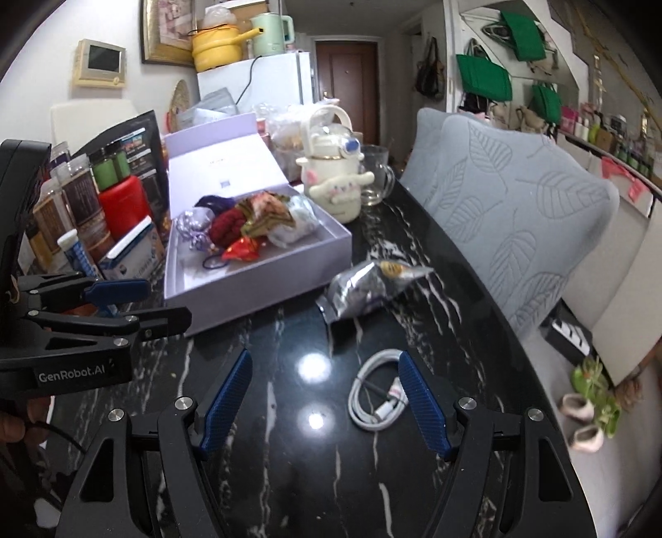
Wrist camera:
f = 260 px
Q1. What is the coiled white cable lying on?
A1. the black marbled tabletop

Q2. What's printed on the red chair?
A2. The chair is light grey-blue rather than red, and it has a leaf pattern.

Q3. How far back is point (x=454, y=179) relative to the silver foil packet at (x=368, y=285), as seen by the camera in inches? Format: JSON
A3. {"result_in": 8.7}

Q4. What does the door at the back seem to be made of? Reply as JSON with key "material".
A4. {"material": "wood"}

